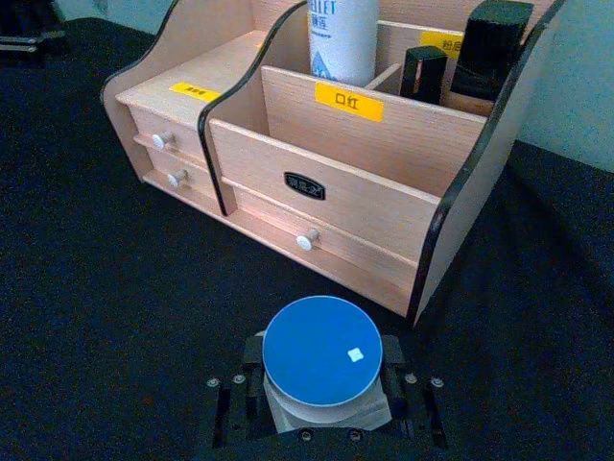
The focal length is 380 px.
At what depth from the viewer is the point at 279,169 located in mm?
236

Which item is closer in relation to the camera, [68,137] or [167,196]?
[167,196]

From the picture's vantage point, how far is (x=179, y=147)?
30.0 centimetres

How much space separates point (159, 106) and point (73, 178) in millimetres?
153

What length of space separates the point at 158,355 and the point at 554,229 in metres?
0.289

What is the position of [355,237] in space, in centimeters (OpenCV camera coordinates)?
(3.1, 0.4, 23.1)

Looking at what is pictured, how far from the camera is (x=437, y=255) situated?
7.80 inches

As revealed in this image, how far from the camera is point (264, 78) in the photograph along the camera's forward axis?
274mm

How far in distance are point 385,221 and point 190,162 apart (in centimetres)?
17.0

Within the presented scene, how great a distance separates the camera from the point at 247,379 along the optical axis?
140 mm

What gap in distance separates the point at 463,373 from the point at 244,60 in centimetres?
30.2

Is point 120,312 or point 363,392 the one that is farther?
point 120,312

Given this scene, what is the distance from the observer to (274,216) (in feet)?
0.920

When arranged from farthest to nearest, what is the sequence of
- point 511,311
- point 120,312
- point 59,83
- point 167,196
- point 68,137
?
point 59,83 → point 68,137 → point 167,196 → point 120,312 → point 511,311

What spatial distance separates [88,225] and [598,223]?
404 mm

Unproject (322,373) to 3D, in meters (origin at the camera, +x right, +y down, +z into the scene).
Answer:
(0.007, 0.051, 0.135)

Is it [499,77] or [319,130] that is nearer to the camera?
[499,77]

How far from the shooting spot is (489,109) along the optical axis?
0.707ft

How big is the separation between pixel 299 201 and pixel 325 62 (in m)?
0.092

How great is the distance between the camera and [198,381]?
0.220 m

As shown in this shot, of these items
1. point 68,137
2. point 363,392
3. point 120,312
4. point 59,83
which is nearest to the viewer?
point 363,392

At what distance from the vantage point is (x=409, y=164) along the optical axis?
245mm

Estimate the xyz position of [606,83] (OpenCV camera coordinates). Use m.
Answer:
(0.244, -0.119, 0.303)
